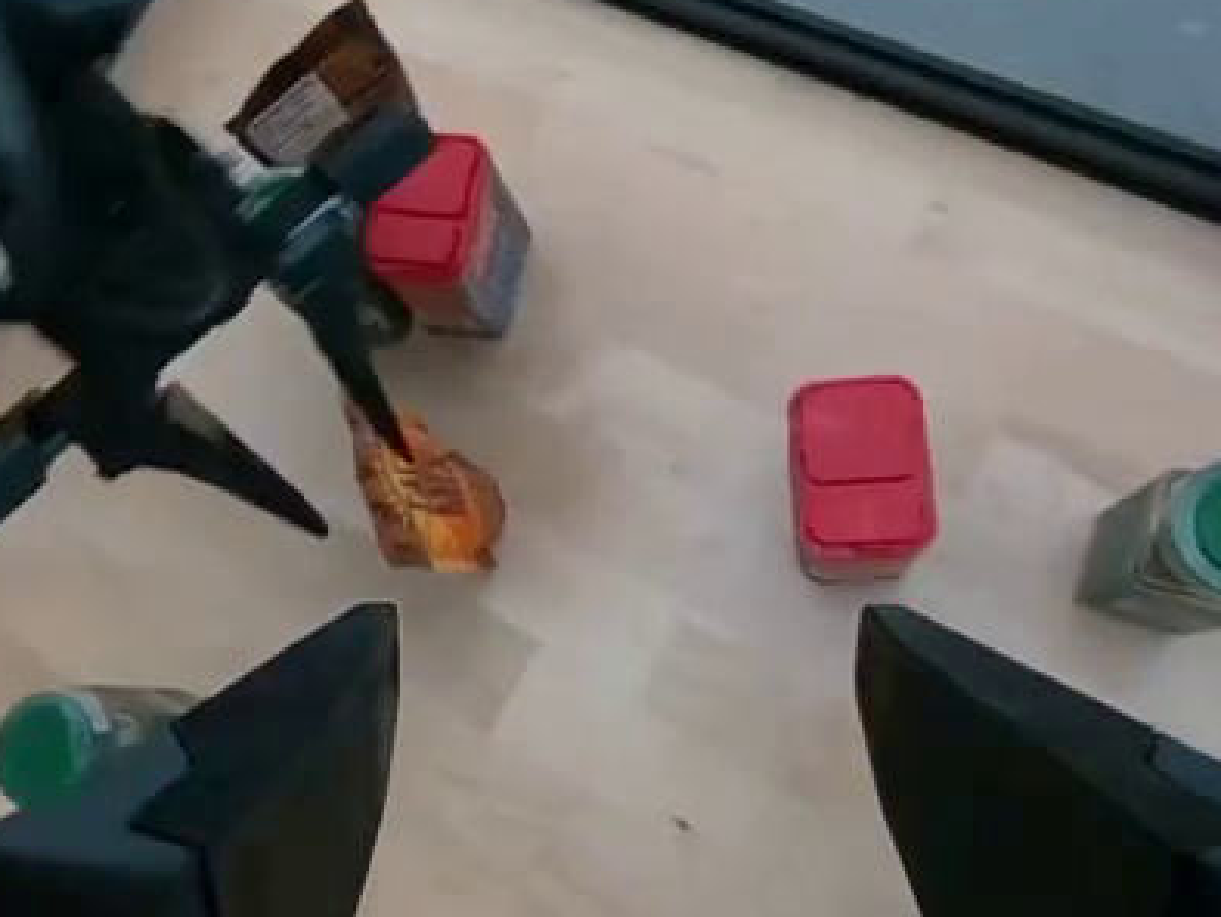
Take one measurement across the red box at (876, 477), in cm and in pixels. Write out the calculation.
Actual size ~ 4.7 cm
Opposite edges: (794, 484), (930, 473)
Apparent size = sqrt((930 - 794)**2 + (484 - 473)**2) = 136 px
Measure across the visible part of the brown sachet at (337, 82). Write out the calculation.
Actual size ~ 7.7 cm
Opposite edges: (243, 141), (393, 48)
Apparent size = sqrt((393 - 243)**2 + (141 - 48)**2) = 176 px
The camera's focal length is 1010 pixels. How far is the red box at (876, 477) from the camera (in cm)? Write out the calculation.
Depth = focal length * actual size / apparent size = 1010 * 4.7 / 136 = 34.9 cm
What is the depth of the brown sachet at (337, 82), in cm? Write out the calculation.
Depth = focal length * actual size / apparent size = 1010 * 7.7 / 176 = 44.2 cm
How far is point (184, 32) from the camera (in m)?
0.589
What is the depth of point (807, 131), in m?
0.478
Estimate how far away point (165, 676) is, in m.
0.496
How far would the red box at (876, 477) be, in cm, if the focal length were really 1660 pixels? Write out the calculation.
Depth = focal length * actual size / apparent size = 1660 * 4.7 / 136 = 57.4 cm
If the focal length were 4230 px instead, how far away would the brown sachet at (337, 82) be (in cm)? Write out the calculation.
Depth = focal length * actual size / apparent size = 4230 * 7.7 / 176 = 185.1 cm
